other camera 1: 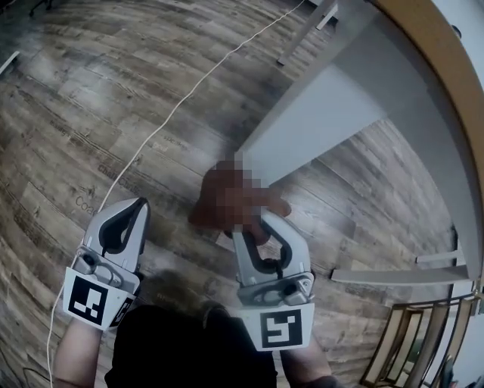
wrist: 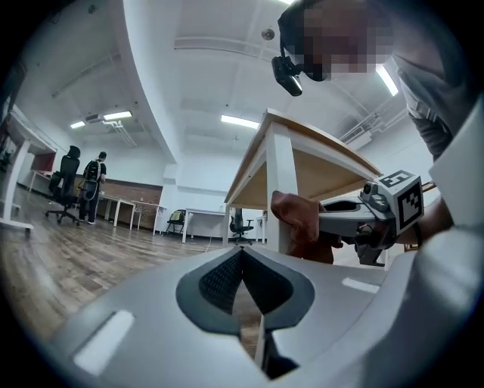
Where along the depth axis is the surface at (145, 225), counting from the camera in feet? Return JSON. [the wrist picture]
{"estimate_ft": 8.8}
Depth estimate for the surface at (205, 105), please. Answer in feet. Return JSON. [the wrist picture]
{"estimate_ft": 8.4}
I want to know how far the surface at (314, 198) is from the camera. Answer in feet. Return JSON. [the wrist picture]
{"estimate_ft": 3.0}
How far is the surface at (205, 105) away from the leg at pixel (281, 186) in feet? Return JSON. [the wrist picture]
{"estimate_ft": 11.2}
